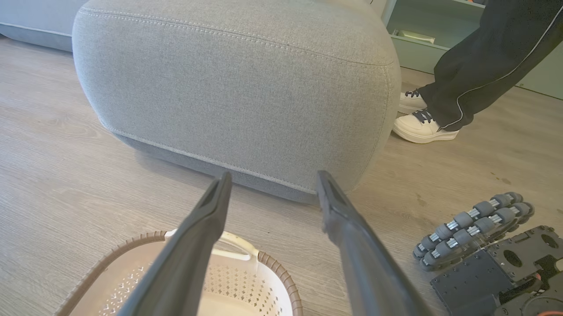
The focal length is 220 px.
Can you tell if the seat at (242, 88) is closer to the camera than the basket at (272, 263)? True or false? False
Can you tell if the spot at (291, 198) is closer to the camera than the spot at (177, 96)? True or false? False
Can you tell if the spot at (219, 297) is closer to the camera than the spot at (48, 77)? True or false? True
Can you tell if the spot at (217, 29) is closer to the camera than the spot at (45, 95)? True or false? True
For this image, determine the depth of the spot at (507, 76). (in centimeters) Around 58.7 cm
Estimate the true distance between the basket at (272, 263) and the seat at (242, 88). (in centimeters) Around 22.9 cm
